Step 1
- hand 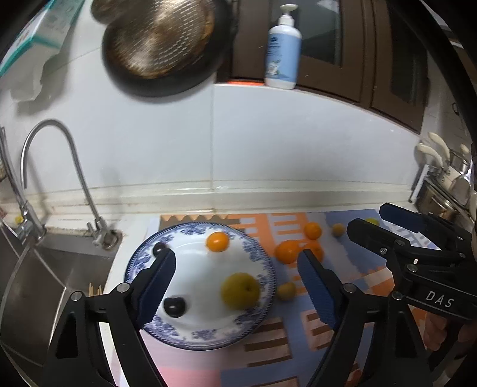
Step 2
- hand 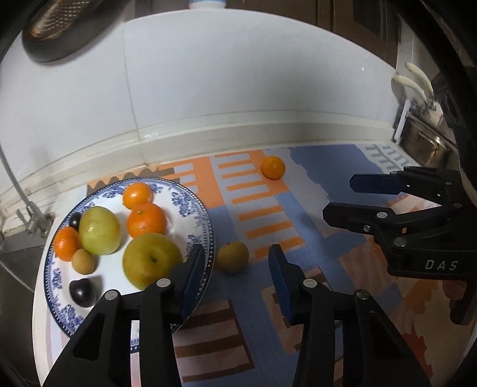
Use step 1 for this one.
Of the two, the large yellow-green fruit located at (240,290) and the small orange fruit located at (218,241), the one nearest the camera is the large yellow-green fruit.
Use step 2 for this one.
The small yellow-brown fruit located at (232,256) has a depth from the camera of 14 cm.
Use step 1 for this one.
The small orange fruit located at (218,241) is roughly 4 cm across.
